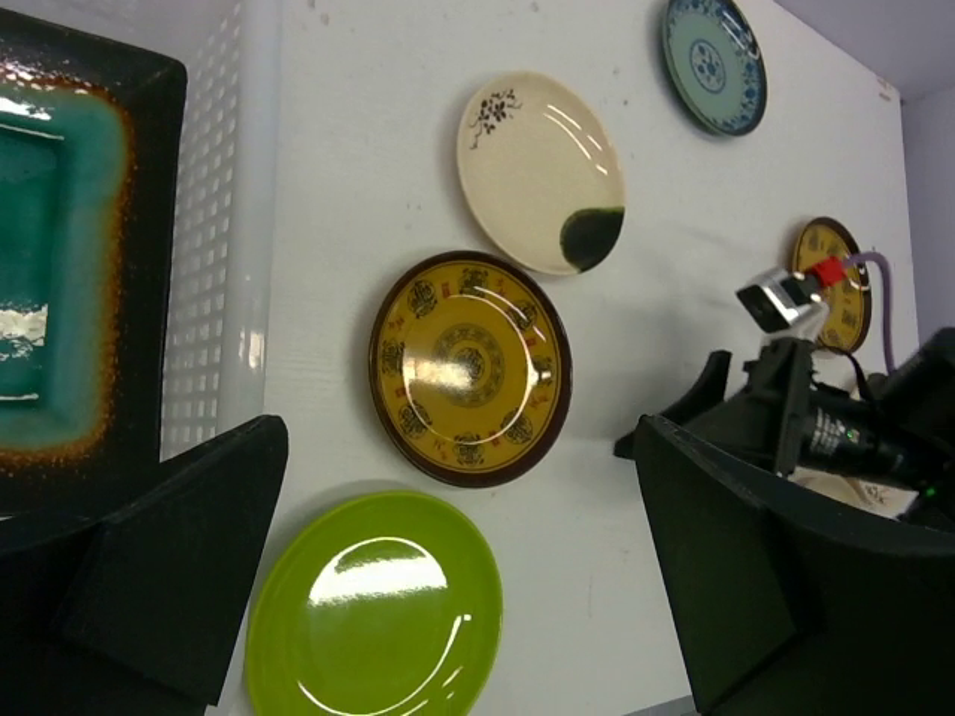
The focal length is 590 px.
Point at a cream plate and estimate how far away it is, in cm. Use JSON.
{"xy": [539, 167], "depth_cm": 42.5}
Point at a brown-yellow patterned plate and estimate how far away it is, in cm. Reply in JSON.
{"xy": [469, 357], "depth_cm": 37.6}
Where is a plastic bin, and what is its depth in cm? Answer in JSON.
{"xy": [224, 38], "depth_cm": 24.1}
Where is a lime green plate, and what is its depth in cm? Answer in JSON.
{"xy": [376, 618], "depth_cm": 32.6}
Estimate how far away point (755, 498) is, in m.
0.090
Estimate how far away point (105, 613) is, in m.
0.079
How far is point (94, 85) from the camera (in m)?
0.249
